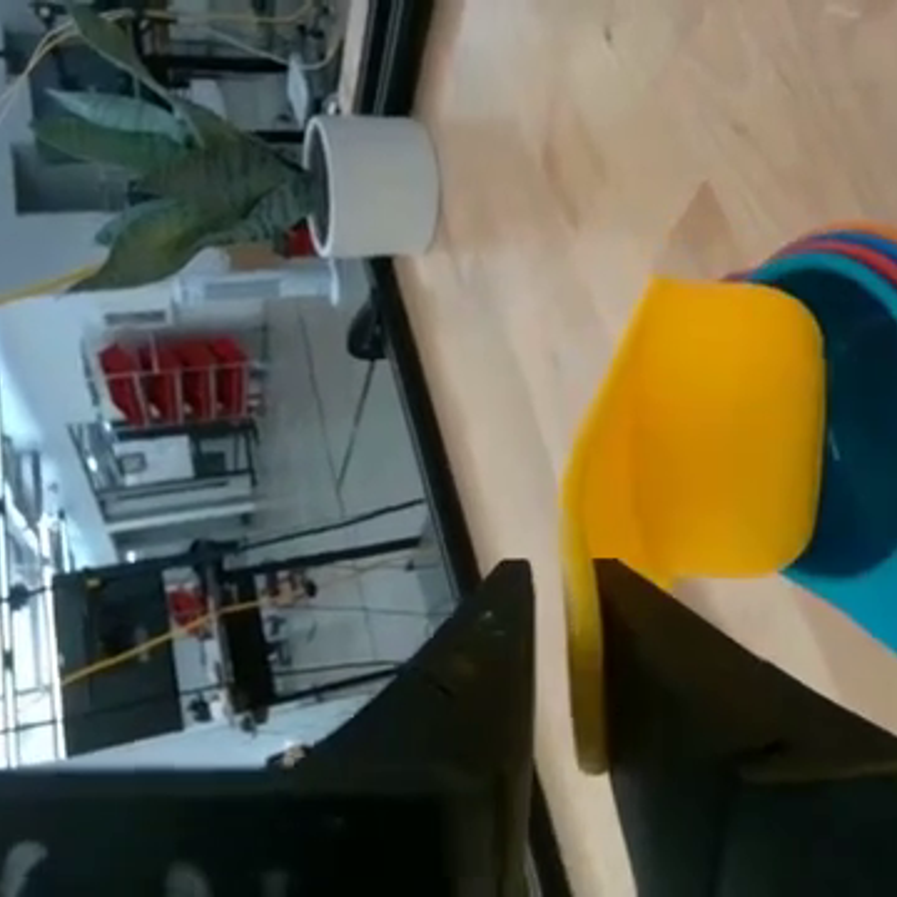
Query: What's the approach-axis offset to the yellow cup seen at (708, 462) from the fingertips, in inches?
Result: 1.9 in
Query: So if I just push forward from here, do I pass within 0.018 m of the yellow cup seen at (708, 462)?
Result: No
